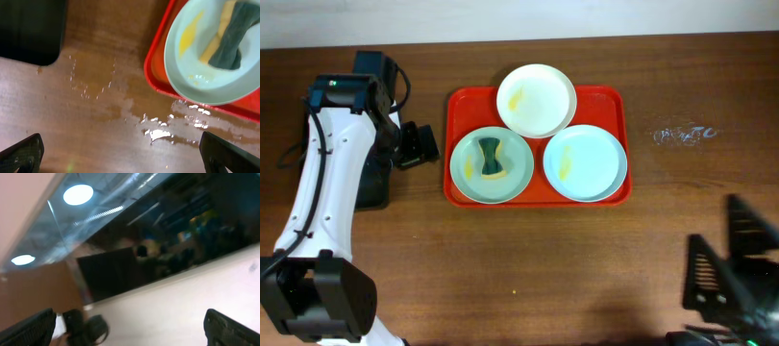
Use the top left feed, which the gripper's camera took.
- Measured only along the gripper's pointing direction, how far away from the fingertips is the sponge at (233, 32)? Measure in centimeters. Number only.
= 14
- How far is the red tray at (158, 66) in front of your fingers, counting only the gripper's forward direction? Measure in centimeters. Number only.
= 17
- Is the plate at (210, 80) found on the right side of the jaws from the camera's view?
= Yes
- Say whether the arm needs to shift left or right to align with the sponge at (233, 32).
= right
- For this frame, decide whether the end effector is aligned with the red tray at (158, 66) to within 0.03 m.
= No
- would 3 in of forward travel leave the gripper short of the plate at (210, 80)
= Yes
